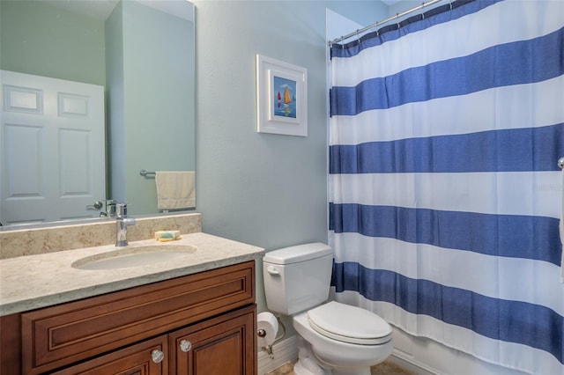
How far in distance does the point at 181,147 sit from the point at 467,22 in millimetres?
1544

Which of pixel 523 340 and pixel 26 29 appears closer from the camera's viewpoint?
pixel 26 29

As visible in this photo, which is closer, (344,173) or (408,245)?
(408,245)

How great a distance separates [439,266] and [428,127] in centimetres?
75

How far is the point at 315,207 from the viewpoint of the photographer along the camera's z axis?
2.09 m

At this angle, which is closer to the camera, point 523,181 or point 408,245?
point 523,181

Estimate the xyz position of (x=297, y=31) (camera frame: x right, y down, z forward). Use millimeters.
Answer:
(100, -1010, 1942)

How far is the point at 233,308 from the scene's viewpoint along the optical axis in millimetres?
1070

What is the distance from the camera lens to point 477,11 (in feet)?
4.79

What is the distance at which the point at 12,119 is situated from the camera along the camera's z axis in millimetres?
1077

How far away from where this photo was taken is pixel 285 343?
6.26ft

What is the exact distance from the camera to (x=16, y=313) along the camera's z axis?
696 millimetres

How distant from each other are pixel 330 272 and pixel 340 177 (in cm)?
64

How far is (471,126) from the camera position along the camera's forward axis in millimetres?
1487

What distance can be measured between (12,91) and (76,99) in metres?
0.19

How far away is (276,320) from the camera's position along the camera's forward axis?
162 centimetres

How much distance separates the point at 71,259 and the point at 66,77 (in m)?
0.70

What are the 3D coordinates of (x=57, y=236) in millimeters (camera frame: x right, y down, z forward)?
(-861, 188, 1155)

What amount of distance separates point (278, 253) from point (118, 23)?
1361 millimetres

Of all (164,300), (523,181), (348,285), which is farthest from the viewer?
(348,285)

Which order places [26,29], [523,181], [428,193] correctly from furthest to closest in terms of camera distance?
[428,193] > [523,181] > [26,29]

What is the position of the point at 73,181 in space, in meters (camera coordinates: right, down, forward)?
(-0.83, -0.02, 1.20)

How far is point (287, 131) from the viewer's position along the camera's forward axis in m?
1.90
